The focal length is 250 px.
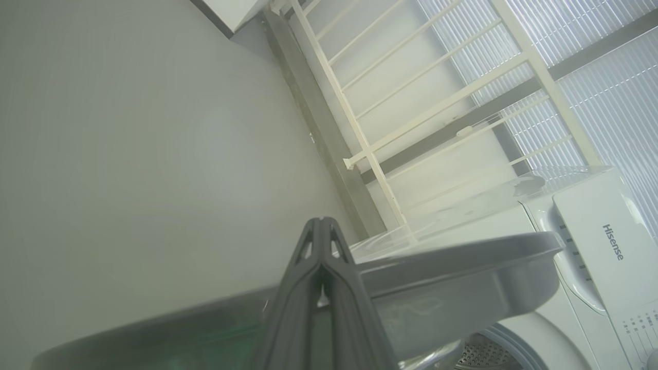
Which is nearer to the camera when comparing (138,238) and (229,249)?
(138,238)

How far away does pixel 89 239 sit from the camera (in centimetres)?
50.7

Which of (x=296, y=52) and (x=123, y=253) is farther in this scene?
(x=296, y=52)

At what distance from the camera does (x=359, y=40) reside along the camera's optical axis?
4.109 feet

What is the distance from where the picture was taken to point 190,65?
96.6 centimetres

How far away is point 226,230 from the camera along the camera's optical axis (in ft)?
2.570

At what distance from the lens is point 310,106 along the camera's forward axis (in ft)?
4.735

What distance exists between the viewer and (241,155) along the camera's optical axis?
3.203 feet

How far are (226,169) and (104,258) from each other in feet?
1.490

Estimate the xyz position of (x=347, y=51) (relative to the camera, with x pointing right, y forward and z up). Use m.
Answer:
(0.086, 1.291, 0.763)

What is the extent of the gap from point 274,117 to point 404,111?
0.649 meters

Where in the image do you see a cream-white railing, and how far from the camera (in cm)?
[412, 102], 119.3 cm

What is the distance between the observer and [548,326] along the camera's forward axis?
1.209 ft

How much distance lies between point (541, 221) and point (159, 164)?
2.888 feet

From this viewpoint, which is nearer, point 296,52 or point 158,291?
point 158,291

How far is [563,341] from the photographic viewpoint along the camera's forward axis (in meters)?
0.358

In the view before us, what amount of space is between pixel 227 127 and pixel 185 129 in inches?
7.37

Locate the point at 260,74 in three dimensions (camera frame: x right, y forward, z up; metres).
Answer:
(-0.382, 1.354, 0.674)
